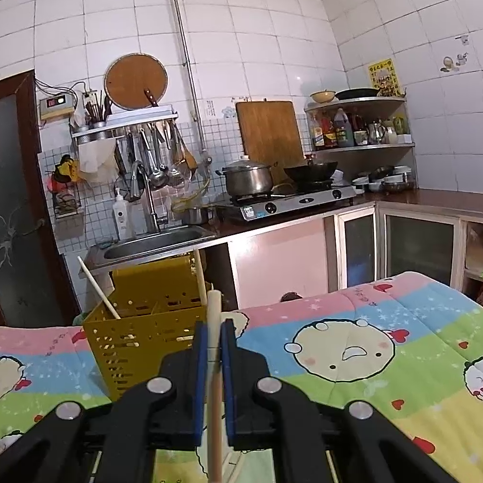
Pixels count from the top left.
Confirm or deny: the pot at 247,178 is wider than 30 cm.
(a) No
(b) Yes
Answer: (a)
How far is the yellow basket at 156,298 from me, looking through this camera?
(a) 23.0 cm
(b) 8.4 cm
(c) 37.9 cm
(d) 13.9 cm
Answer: (c)
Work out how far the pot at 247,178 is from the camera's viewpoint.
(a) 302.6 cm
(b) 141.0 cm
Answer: (b)
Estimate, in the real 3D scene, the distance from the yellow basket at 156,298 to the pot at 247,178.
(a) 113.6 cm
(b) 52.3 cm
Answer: (a)
